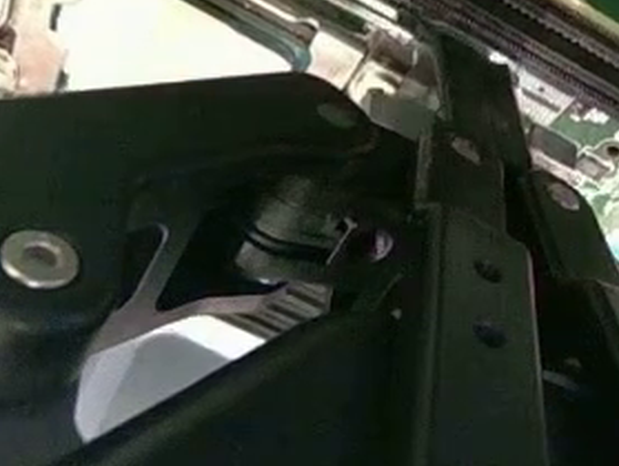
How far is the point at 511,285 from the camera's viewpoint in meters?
0.09

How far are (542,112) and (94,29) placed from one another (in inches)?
3.43

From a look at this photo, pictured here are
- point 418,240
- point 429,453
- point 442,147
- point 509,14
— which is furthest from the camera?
point 509,14

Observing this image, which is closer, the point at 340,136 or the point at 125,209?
the point at 125,209

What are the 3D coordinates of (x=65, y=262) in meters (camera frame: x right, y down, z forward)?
(-0.020, 0.002, 0.076)

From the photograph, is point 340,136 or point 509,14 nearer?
point 340,136

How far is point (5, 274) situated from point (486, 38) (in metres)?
0.10

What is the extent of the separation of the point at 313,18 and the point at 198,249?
0.06m

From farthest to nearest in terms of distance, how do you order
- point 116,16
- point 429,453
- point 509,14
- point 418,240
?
point 116,16 → point 509,14 → point 418,240 → point 429,453

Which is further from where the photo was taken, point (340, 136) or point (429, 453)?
point (340, 136)

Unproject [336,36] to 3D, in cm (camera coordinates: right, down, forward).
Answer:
(0.5, -3.5, 15.6)

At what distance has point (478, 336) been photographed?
0.08 meters

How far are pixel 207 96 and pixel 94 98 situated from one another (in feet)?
0.05

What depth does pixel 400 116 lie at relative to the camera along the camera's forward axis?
5.58 inches

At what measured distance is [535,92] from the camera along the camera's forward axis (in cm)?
15.7

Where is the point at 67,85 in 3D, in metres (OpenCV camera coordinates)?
(-0.050, -0.031, 0.185)

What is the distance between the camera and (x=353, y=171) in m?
0.11

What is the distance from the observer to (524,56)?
146mm

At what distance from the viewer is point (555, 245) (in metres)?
0.11

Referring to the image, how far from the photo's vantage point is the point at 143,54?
0.560ft

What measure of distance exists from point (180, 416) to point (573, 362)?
0.153 ft

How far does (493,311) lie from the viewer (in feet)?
0.28
